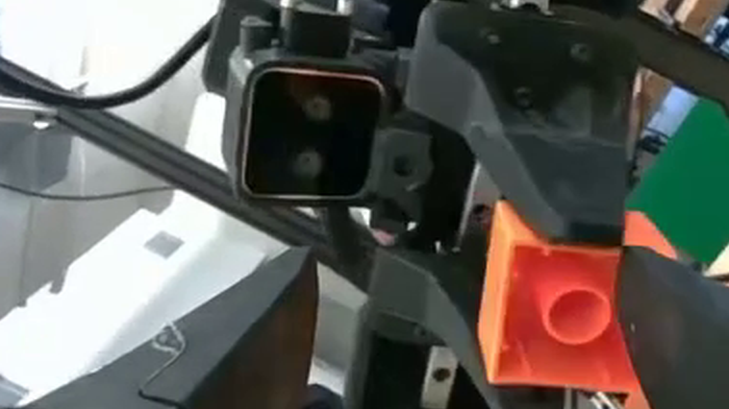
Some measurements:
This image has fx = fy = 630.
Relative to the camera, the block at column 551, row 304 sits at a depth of 11 cm.
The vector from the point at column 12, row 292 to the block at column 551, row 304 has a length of 444 cm.
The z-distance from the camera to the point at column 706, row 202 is 154 cm.
